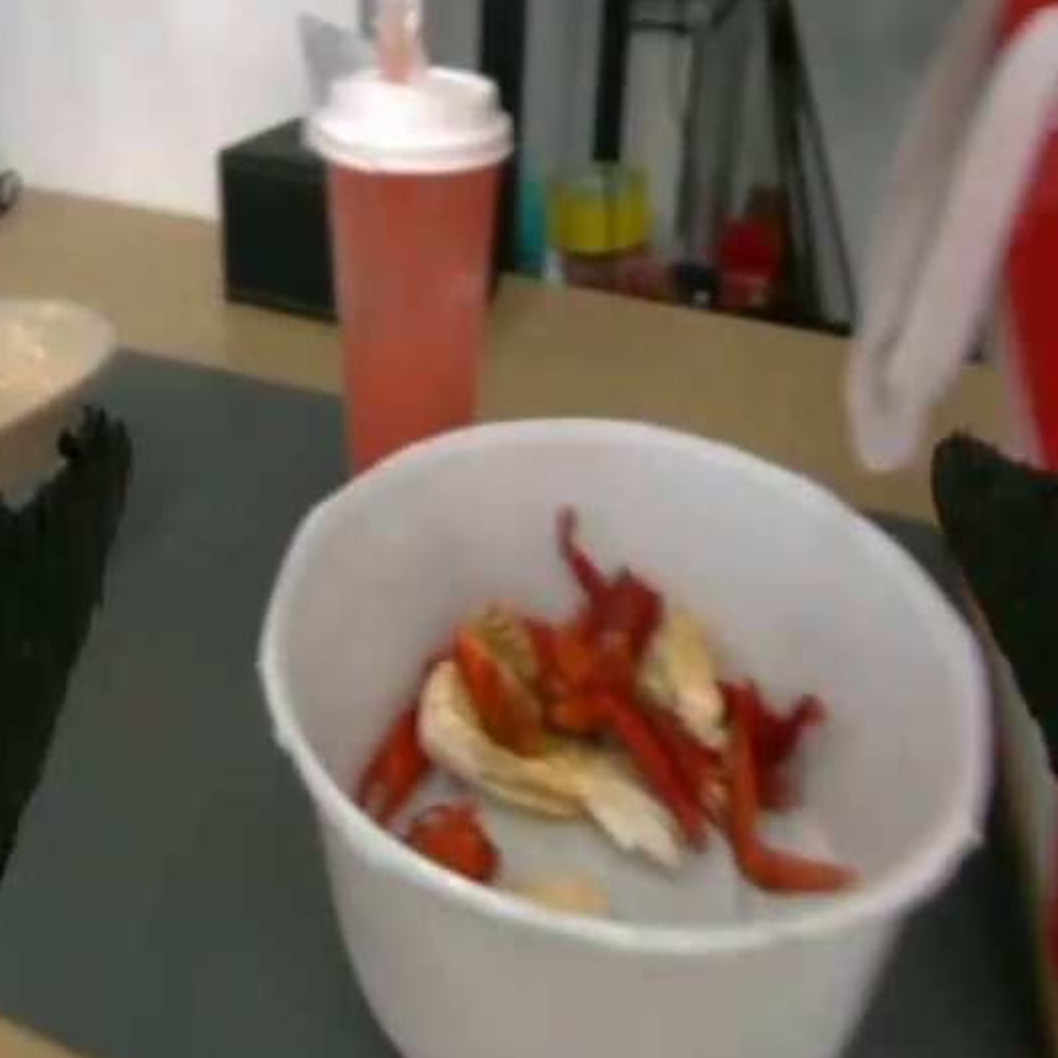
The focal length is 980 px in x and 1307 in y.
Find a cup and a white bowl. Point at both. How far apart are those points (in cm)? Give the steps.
Cup: at (413, 137), depth ~ 40.5 cm
White bowl: at (741, 987), depth ~ 24.2 cm
Offset in the image plane ~ 21.7 cm
Depth offset = 40.5 - 24.2 = 16.3 cm
Distance = sqrt(offset in the image plane**2 + depth offset**2) = sqrt(21.7**2 + 16.3**2) = 27.1 cm
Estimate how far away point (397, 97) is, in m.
0.406
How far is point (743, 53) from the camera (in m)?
2.541
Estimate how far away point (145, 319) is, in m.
0.776
